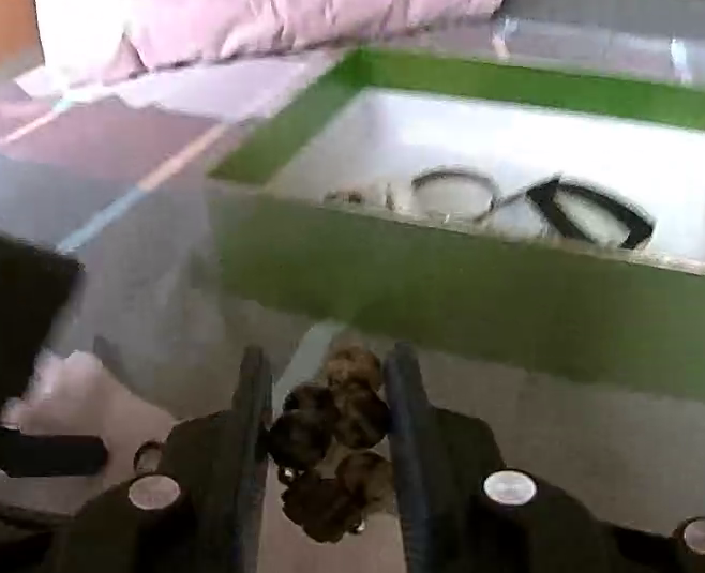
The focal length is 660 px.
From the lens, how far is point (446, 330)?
0.309 meters

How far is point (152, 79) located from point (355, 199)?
348 millimetres

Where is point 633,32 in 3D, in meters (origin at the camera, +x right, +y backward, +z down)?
(0.333, -0.681, -0.287)

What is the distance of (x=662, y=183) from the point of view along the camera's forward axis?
0.406 meters

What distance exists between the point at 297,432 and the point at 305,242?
20.1 centimetres

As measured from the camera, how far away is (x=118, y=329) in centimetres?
33.9

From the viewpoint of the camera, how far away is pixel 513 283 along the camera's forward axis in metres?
0.274

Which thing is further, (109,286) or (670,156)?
(670,156)

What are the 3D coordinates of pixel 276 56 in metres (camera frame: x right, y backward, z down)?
(-0.079, -0.654, -0.238)

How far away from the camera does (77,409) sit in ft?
0.966

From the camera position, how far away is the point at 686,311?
247 millimetres

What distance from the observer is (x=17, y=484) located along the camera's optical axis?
0.245m

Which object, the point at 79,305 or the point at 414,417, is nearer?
the point at 414,417

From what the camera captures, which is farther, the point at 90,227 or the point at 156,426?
the point at 90,227

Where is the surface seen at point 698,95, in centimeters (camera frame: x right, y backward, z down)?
(22.6, -37.3, -11.7)

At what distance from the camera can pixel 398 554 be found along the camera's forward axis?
9.20 inches

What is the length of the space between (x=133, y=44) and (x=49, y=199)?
23.2 centimetres

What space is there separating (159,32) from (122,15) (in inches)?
1.66

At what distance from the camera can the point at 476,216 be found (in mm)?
399

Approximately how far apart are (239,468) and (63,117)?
57.6cm

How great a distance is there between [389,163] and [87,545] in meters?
0.412

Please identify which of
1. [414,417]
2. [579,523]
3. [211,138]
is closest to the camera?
[579,523]

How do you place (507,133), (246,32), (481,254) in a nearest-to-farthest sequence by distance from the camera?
(481,254) < (507,133) < (246,32)
